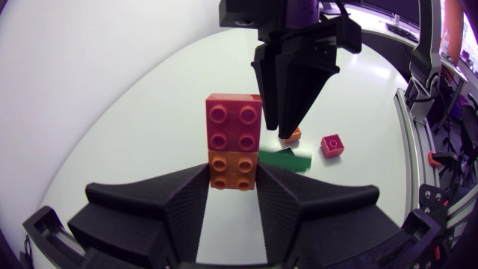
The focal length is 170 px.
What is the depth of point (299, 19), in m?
0.12
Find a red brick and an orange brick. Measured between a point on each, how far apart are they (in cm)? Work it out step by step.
Red brick: at (233, 123), depth ~ 9.7 cm
Orange brick: at (233, 171), depth ~ 10.5 cm
Offset in the image plane ~ 3.0 cm
Depth offset = 10.5 - 9.7 = 0.8 cm
Distance = sqrt(offset in the image plane**2 + depth offset**2) = sqrt(3.0**2 + 0.8**2) = 3.1 cm
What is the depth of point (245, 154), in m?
0.10
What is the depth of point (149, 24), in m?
0.57
